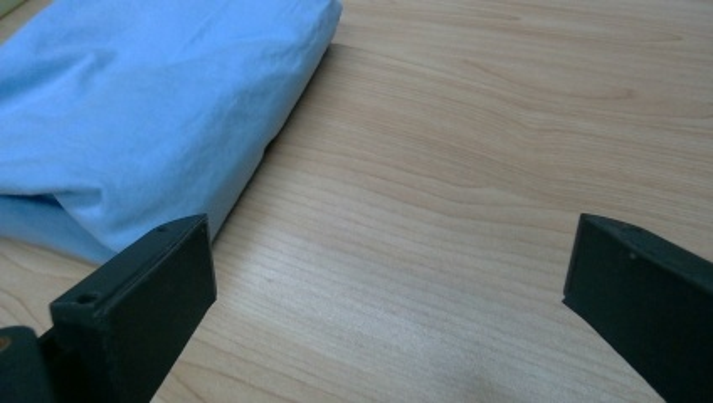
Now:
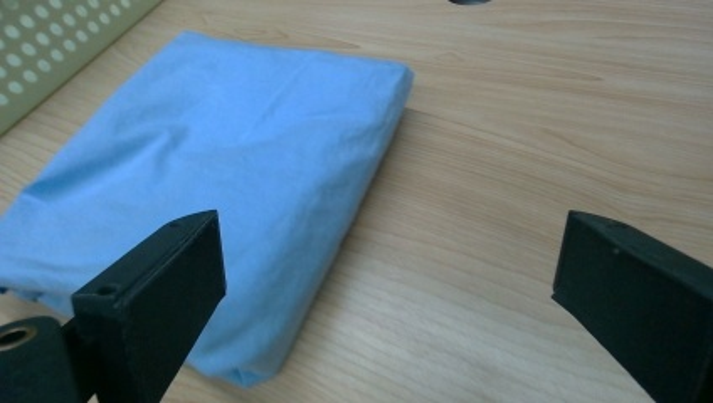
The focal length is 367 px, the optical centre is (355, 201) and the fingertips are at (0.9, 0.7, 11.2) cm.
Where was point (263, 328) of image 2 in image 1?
[175, 211]
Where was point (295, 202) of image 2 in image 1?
[211, 104]
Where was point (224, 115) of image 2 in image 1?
[151, 38]
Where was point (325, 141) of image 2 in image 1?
[246, 59]
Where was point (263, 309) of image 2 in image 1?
[175, 195]
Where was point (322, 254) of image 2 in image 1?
[239, 154]
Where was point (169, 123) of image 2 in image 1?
[95, 46]
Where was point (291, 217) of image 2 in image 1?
[207, 115]
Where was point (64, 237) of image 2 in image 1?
out of view
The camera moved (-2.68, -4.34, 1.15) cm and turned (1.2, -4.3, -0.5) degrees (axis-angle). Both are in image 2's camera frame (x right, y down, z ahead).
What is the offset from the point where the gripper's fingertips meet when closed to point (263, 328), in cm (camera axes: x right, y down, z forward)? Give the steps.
Match in image 1: (175, 211)
Lens distortion: small
With the camera's turn undone = (175, 211) rotated by (-1.2, 4.3, 0.5) degrees = (208, 217)
Shift in y = 217 − 328 = -111 px
Pixels from centre = 217 − 201 = 16 px
Depth = (focal length × move down − pixels from centre × move ahead) ÷ shift = (367 × (-4.34) − 16 × 1.15) ÷ (-111) = (-1592.78 − 18.4) ÷ (-111) = -1611.18 ÷ (-111) = 14.5 cm
Right of the camera = (x − centre x) × depth ÷ focal length = (263 − 355) × 14.5 ÷ 367 = -3.6 cm
Down from the camera = (y − centre y) × depth ÷ focal length = (328 − 201) × 14.5 ÷ 367 = 5.0 cm
From the fingertips = (right, down, depth) − fingertips = (-3.6, 5.0, 14.5) − (0.9, 0.7, 11.2) = (-4.5, 4.3, 3.3) cm
Would the fingertips close on that exact spot? no
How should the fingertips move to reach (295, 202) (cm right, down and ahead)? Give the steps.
Match in image 1: (211, 104)
Lens distortion: small
With the camera's turn undone = (211, 104) rotated by (-1.2, 4.3, 0.5) degrees = (243, 113)
Shift in y = 113 − 202 = -89 px
Pixels from centre = 113 − 201 = -88 px
Depth = (focal length × move down − pixels from centre × move ahead) ÷ shift = (367 × (-4.34) − (-88) × 1.15) ÷ (-89) = (-1592.78 − (-101.2)) ÷ (-89) = -1491.58 ÷ (-89) = 16.8 cm
Right of the camera = (x − centre x) × depth ÷ focal length = (295 − 355) × 16.8 ÷ 367 = -2.7 cm
Down from the camera = (y − centre y) × depth ÷ focal length = (202 − 201) × 16.8 ÷ 367 = 0.0 cm
From the fingertips = (right, down, depth) − fingertips = (-2.7, 0.0, 16.8) − (0.9, 0.7, 11.2) = (-3.6, -0.7, 5.6) cm
Would the fingertips close on that exact spot? no
